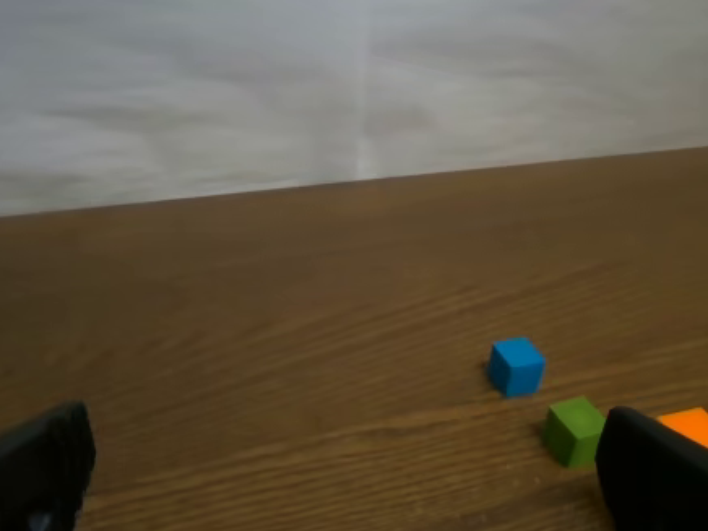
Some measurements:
Query: Operator question: is the green cube seen at [572, 431] on the right of the gripper? Return a boolean.
Result: True
Query: Along the approach axis only, how far from the fingertips to the small orange cube seen at [699, 419] in metres?
Result: 0.124 metres.
Query: How far across, left or right, is the small orange cube seen at [699, 419] from the jaws in metres?
Result: Right 0.162 metres.
Query: Tell me the sideways offset of the blue cube seen at [515, 364] relative to the end effector. (Unit: metres)
Result: Right 0.103 metres.
